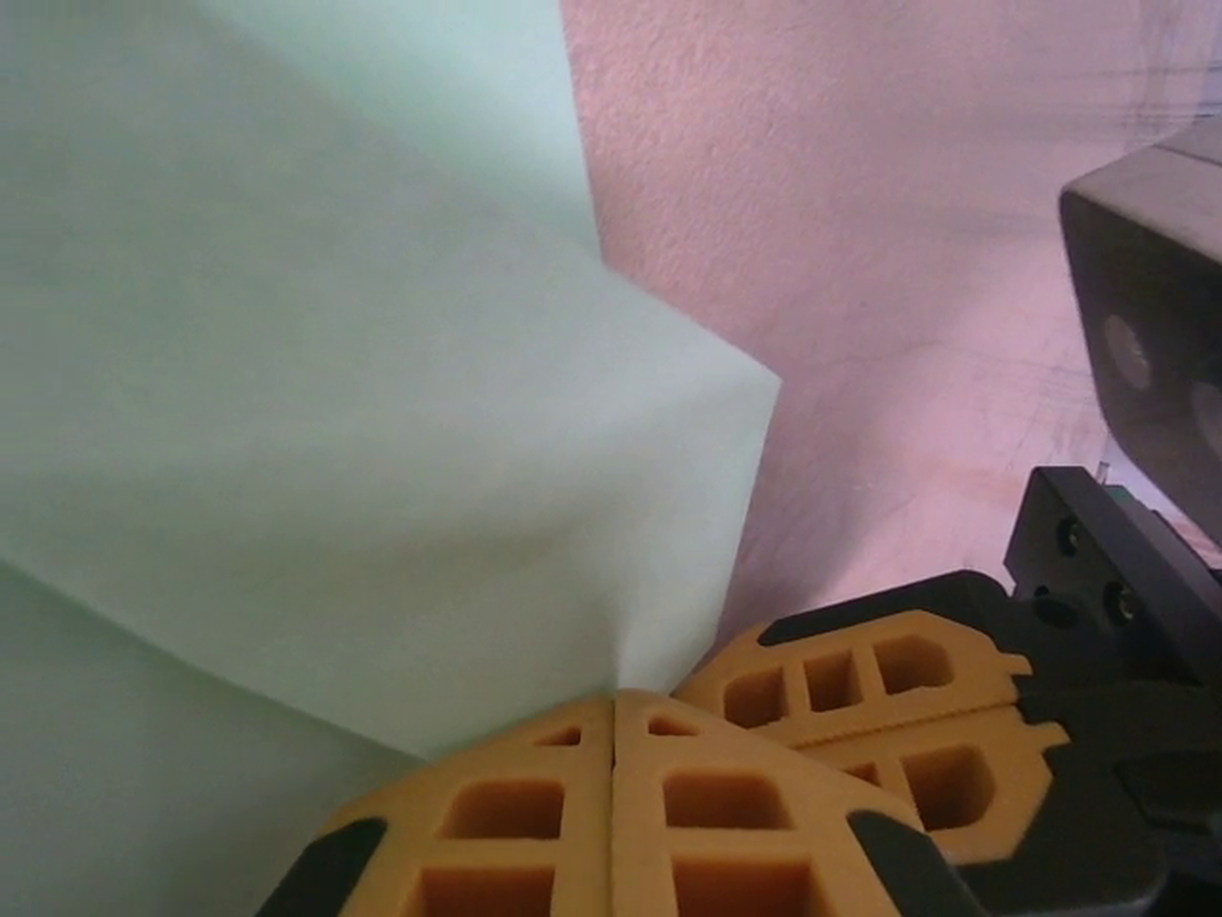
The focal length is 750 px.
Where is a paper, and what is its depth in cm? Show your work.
Location: (350, 438)
Opposite edges: (173, 653), (443, 176)
Size in pixels = sqrt((443 - 173)^2 + (653 - 176)^2) = 548 px
True size ≈ 4.6 cm
Depth = focal length * true size / size in pixels = 750 * 4.6 / 548 = 6.3 cm
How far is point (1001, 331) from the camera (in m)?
0.231
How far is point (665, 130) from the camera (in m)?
0.089
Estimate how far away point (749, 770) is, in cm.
7.1
